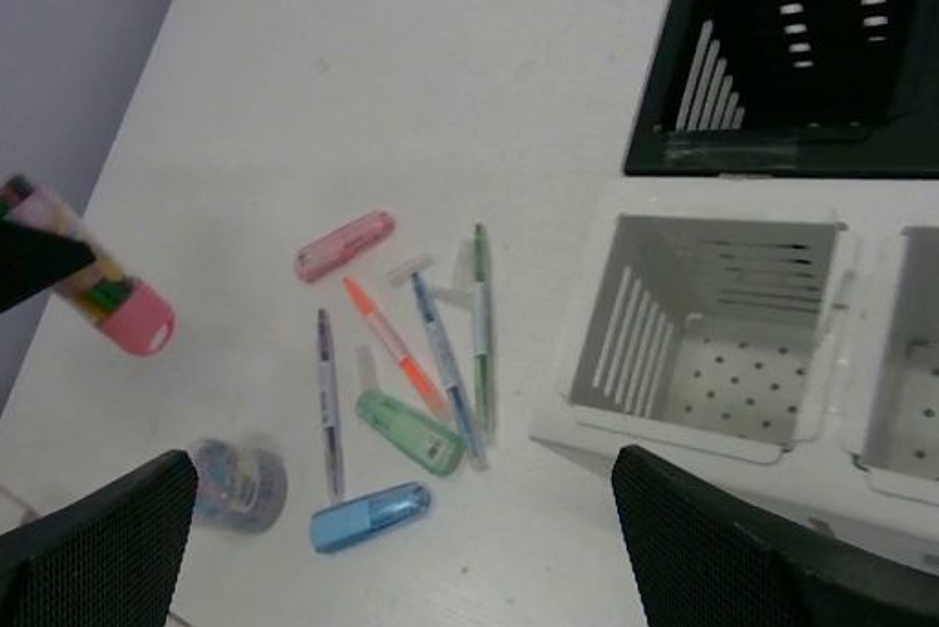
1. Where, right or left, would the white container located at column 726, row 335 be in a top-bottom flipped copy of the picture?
right
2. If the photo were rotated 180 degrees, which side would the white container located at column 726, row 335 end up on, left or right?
left
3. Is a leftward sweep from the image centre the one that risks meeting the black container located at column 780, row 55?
no
